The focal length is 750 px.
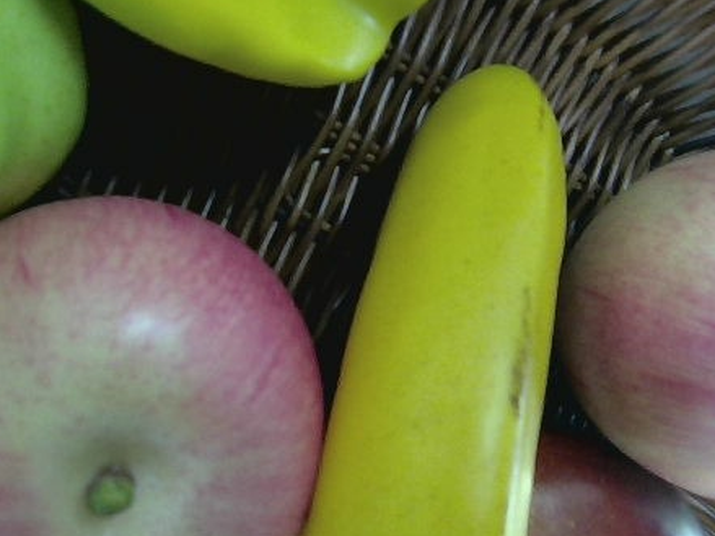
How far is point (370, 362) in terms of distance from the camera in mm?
138

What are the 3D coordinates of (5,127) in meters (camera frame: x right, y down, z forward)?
(-0.053, -0.021, 0.110)

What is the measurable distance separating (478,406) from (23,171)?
0.086m

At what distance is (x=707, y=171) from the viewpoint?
17.0cm

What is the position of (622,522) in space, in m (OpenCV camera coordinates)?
(0.061, 0.059, 0.176)

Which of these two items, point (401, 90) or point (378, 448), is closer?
point (378, 448)

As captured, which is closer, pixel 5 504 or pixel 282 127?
pixel 5 504

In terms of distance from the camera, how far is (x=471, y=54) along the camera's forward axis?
7.77 inches

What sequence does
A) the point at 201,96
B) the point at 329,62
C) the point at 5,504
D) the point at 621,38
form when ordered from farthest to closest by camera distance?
the point at 621,38 → the point at 201,96 → the point at 329,62 → the point at 5,504

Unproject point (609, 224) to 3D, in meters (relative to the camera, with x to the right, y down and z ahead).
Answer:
(0.059, -0.010, 0.181)

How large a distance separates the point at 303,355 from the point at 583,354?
3.04 inches

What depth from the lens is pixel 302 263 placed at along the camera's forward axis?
19.4cm

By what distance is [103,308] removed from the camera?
112mm

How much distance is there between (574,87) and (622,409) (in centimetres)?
8.9

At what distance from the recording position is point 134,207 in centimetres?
12.9

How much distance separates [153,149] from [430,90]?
0.072 metres

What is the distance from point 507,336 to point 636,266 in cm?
4.8

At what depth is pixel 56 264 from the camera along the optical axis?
113 millimetres

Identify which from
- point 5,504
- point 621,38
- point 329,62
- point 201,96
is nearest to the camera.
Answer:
point 5,504

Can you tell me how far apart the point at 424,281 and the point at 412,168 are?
0.033 metres

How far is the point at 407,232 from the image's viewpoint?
0.152 meters

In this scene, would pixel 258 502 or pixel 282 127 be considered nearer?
pixel 258 502

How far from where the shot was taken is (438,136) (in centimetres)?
16.5
